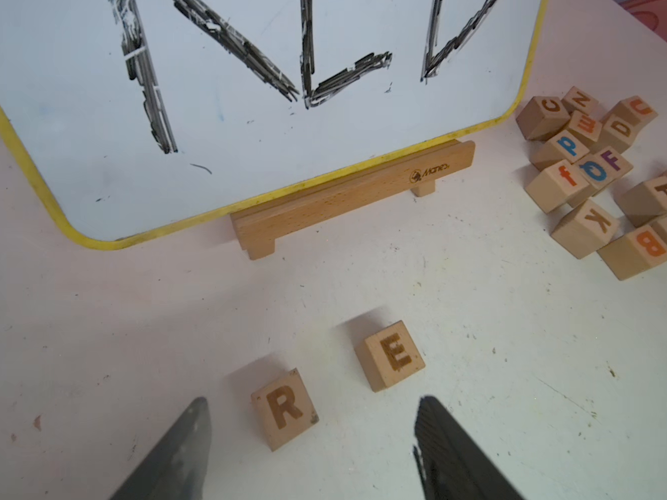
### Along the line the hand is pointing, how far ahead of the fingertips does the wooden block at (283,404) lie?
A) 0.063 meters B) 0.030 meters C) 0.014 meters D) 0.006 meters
A

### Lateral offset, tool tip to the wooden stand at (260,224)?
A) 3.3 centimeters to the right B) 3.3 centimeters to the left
B

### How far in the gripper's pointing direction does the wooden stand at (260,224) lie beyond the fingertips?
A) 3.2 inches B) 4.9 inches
B

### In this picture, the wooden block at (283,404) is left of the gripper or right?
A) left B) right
A

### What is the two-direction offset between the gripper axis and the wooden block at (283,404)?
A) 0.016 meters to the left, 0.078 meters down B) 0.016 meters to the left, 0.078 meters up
A

